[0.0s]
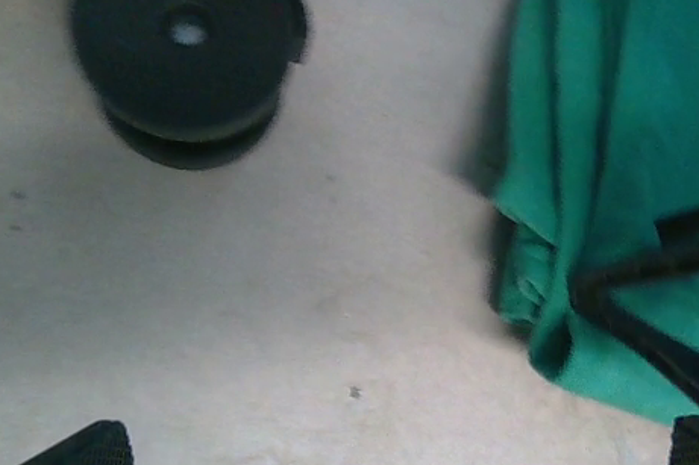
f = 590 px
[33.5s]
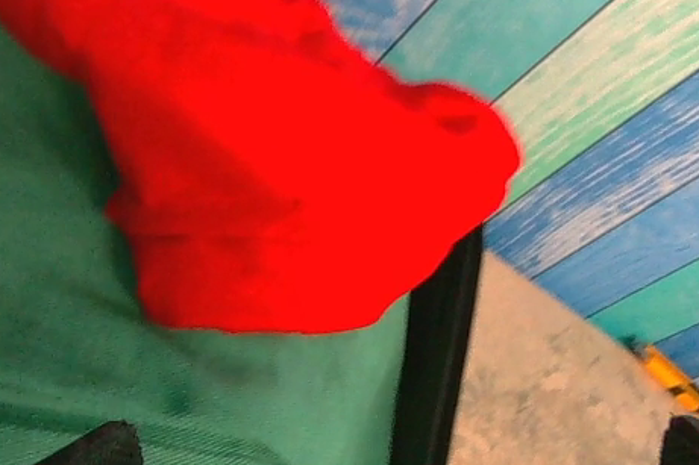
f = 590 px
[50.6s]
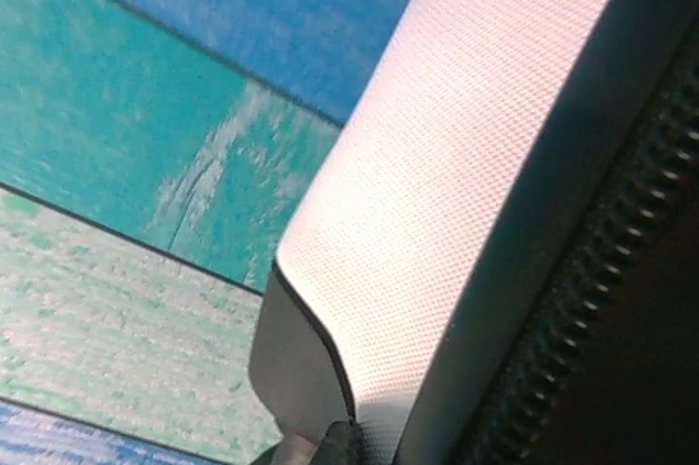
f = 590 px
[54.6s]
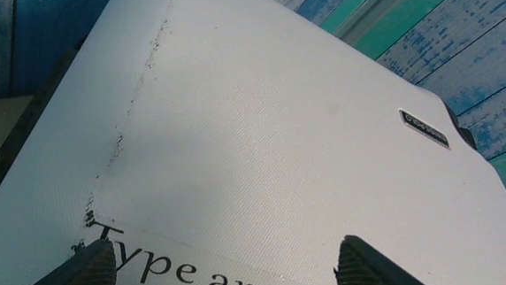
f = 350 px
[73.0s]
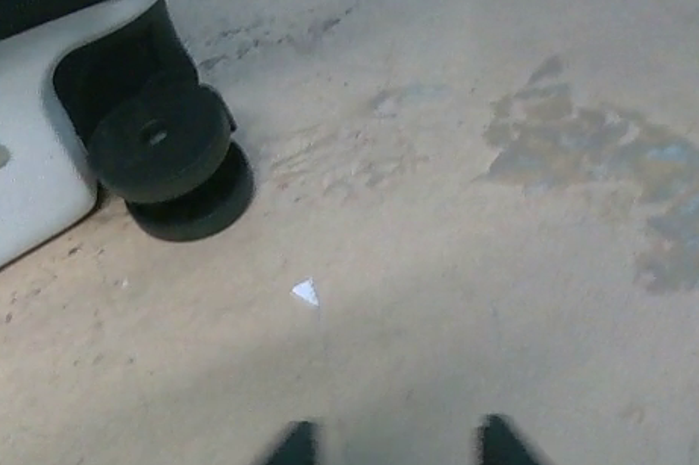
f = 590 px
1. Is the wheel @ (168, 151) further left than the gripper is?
yes
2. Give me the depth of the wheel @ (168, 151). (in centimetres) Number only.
23.4
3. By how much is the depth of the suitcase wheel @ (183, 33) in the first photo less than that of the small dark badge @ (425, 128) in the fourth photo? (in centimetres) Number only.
12.3
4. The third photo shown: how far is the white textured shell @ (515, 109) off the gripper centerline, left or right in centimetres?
right: 1.6
